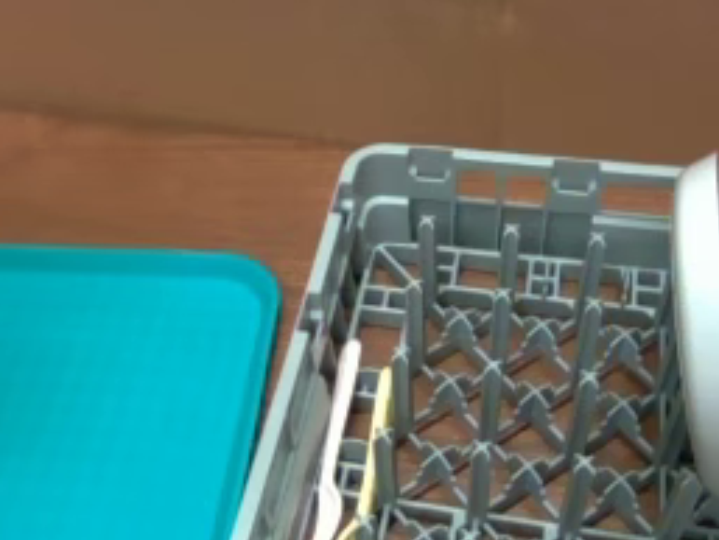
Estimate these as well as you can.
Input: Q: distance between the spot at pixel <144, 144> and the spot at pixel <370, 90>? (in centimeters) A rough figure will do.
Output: 21 cm.
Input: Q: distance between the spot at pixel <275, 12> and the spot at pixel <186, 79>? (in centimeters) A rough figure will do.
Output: 12 cm.
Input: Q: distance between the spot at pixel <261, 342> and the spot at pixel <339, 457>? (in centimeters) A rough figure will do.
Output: 12 cm.
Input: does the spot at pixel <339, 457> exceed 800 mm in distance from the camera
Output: No.
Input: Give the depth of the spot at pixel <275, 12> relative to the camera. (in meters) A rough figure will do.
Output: 0.70 m.
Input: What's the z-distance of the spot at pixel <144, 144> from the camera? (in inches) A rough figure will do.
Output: 31 in.
